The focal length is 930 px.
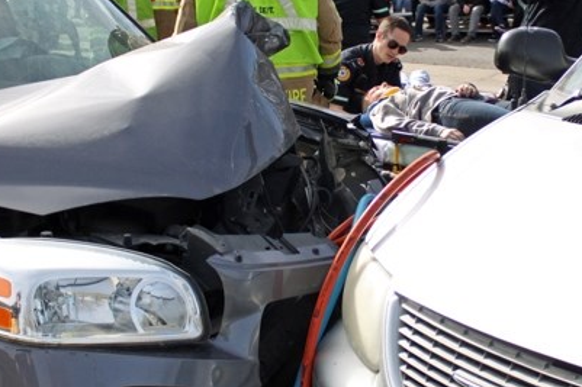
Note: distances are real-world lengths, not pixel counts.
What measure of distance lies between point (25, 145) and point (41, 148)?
5 centimetres

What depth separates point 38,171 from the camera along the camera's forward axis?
2.62 m

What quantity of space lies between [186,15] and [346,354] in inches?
149

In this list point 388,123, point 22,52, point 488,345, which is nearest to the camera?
point 488,345

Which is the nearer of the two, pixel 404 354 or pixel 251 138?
pixel 404 354

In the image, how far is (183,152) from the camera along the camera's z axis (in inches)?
110

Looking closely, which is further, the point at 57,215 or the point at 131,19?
the point at 131,19

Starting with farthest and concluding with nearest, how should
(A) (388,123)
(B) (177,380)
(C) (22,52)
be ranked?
(A) (388,123) > (C) (22,52) > (B) (177,380)

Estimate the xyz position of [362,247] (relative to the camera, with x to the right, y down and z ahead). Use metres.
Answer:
(0.20, 0.15, 2.59)

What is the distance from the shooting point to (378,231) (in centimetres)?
257

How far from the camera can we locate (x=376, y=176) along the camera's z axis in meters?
3.74

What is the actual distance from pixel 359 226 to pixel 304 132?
39.7 inches

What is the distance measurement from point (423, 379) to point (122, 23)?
2691 millimetres

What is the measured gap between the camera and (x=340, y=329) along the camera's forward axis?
2544mm

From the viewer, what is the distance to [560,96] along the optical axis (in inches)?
119

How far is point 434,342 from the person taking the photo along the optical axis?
6.76 feet

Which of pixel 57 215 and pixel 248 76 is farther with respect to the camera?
pixel 248 76

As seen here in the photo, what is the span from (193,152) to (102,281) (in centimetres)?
60

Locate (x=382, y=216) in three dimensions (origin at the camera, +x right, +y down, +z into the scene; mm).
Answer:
(265, 67, 2674)

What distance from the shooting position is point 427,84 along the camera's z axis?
18.4ft

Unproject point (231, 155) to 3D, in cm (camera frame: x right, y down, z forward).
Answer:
(-18, -12, 286)

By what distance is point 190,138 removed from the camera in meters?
2.85

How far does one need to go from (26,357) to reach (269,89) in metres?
1.44
